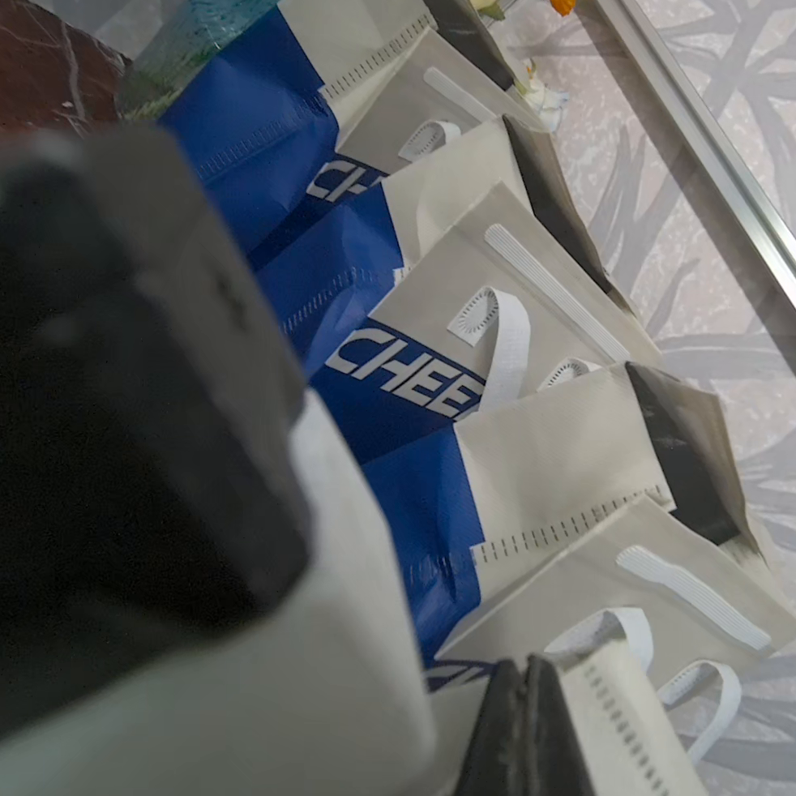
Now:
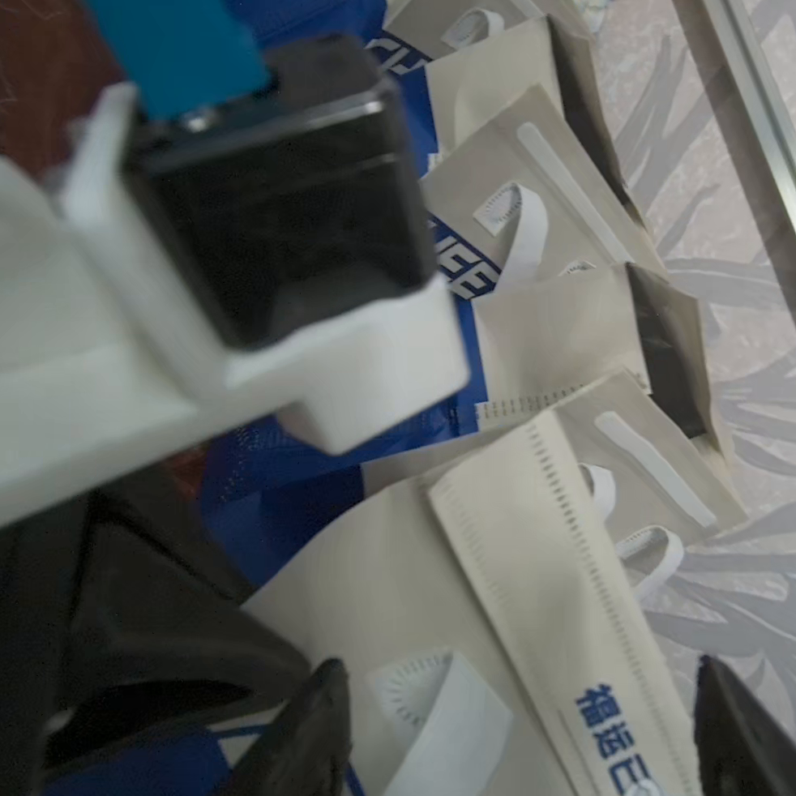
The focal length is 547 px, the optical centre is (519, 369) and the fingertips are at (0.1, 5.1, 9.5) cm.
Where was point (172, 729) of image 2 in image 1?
out of view
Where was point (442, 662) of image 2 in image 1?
out of view
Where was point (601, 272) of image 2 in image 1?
[598, 376]
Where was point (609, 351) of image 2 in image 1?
[620, 464]
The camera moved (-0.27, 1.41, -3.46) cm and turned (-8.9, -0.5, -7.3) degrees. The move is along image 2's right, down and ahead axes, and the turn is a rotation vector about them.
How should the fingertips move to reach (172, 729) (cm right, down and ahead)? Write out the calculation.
Same point in image 1: out of view, so can't triangulate
Depth by eye ~ 12.5 cm
Right of the camera ~ -7.9 cm
Down from the camera ~ 7.7 cm
From the fingertips = (right, down, depth) - fingertips = (-7.9, 7.7, 12.5) - (0.1, 5.1, 9.5) = (-8.0, 2.6, 3.0) cm
Between the fingers? no
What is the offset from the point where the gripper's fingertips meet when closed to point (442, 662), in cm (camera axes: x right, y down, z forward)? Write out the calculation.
Same point in image 1: out of view, so can't triangulate
Depth by eye ~ 14.1 cm
Right of the camera ~ -2.0 cm
Down from the camera ~ 7.0 cm
From the fingertips = (right, down, depth) - fingertips = (-2.0, 7.0, 14.1) - (0.1, 5.1, 9.5) = (-2.1, 1.9, 4.6) cm
Between the fingers? no
